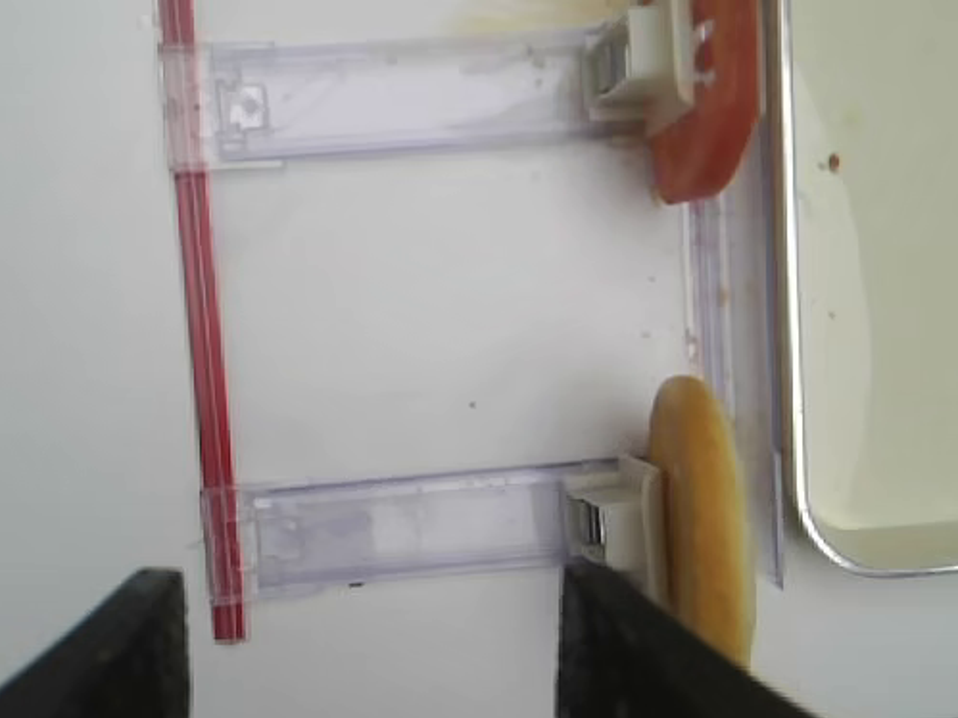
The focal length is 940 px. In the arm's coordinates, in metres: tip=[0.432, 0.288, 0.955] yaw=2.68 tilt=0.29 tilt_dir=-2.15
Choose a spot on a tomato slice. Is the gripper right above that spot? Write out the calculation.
Tomato slice: pixel (697, 152)
Spot straight below the gripper: (346, 452)
Offset right in the picture ~ 0.097 m
Offset up in the picture ~ 0.088 m
Picture right, in the arm's axes = (cos(yaw), sin(yaw)) = (cos(2.68), sin(2.68)) = (-0.895, 0.445)
Picture up, in the arm's axes = (-sin(yaw), cos(yaw)) = (-0.445, -0.895)
Move = offset right * picture right + offset up * picture up = 0.097 * (-0.895, 0.445) + 0.088 * (-0.445, -0.895) = (-0.126, -0.036) m
New position = tip + move = (0.432, 0.288) + (-0.126, -0.036) = (0.306, 0.252) m
Distance to move = sqrt((-0.126)**2 + (-0.036)**2) = 0.131 m
Lined up (within 0.02 m)? 0.131 >= 0.02, so no
